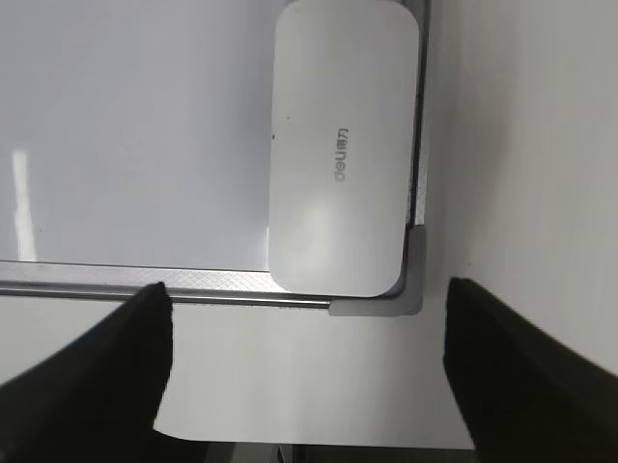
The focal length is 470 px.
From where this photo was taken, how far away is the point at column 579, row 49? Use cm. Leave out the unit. 23.8
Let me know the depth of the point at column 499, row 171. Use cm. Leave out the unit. 24.8
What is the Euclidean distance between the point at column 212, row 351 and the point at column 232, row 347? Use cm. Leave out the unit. 1.1
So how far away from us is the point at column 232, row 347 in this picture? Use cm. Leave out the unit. 26.9
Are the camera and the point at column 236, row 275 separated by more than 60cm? no
